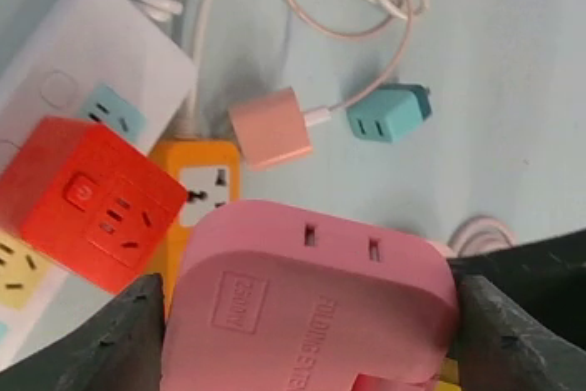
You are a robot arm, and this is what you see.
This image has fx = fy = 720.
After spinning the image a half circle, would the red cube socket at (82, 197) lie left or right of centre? right
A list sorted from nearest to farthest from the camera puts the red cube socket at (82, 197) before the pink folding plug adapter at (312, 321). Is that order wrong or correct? wrong
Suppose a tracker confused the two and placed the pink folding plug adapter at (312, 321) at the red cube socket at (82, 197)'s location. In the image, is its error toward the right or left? left
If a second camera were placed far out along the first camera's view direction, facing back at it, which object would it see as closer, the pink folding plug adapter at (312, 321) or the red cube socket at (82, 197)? the red cube socket
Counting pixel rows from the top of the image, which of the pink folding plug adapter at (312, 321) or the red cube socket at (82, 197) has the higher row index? the pink folding plug adapter
